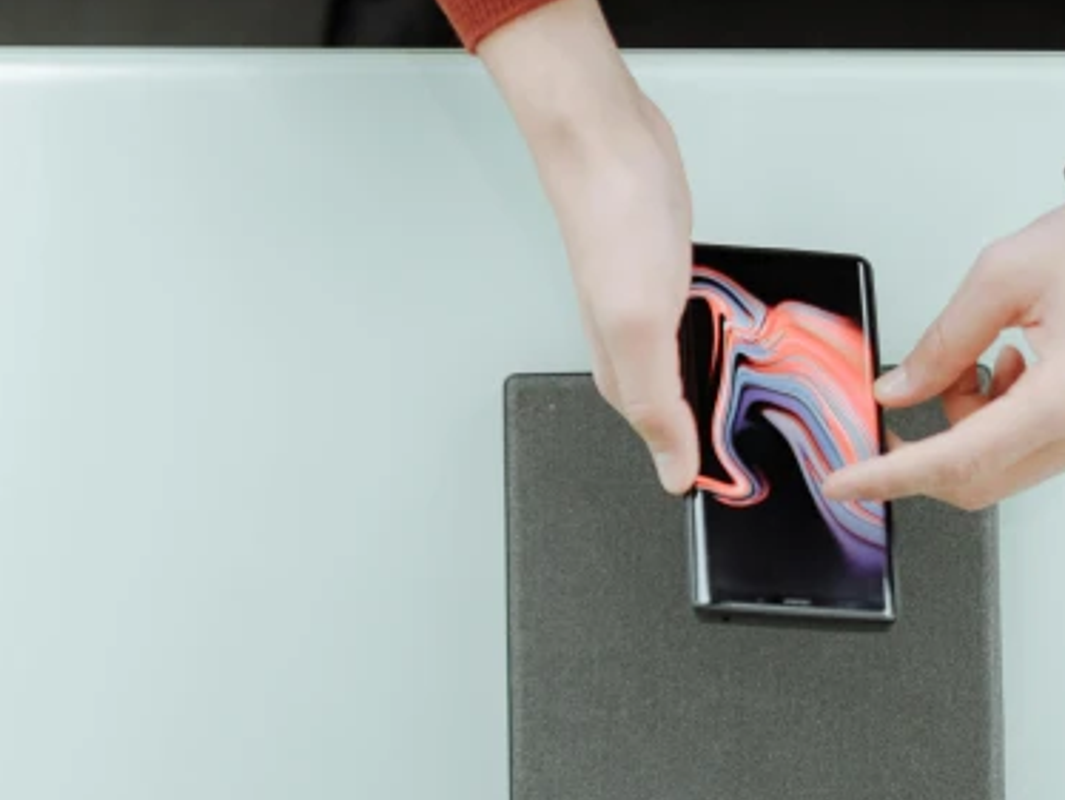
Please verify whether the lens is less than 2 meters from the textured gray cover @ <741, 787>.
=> Yes.
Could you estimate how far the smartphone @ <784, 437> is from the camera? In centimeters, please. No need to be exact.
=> 86 centimeters.
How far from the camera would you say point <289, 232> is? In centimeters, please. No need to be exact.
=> 93 centimeters.
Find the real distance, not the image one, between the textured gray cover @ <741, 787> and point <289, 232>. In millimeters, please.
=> 297 millimeters.
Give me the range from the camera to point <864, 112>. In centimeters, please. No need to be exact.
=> 94 centimeters.
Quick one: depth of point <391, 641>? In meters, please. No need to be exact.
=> 0.93 meters.
